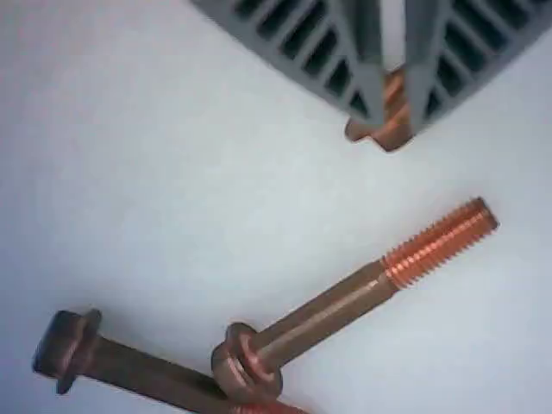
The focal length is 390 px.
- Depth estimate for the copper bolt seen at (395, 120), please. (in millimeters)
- Maybe 48 mm.
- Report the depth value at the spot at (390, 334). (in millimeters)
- The depth is 62 mm.
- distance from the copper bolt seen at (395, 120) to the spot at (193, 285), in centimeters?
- Roughly 3.5 cm in a straight line.
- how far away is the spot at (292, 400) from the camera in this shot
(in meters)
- Close to 0.063 m.
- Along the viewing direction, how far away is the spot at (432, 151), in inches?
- Roughly 2.1 in.
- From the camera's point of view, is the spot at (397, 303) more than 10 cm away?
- no
